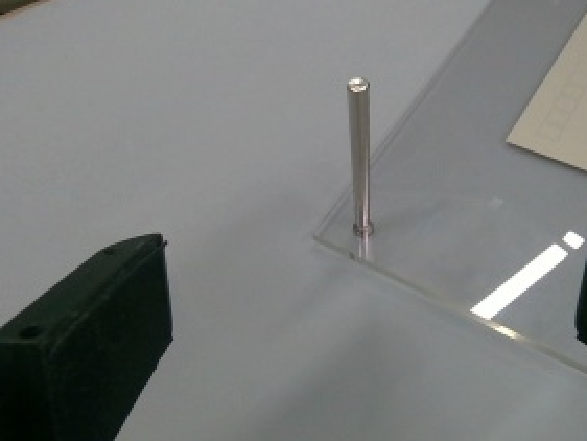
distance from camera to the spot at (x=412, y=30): 9.9 in
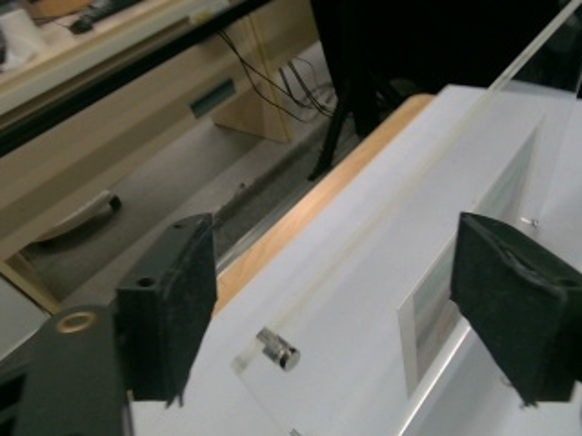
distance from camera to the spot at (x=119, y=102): 49.4 in
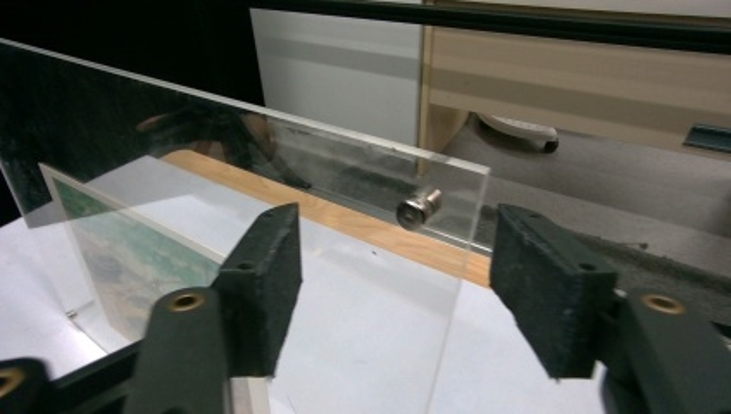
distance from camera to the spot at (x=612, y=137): 44.2 in
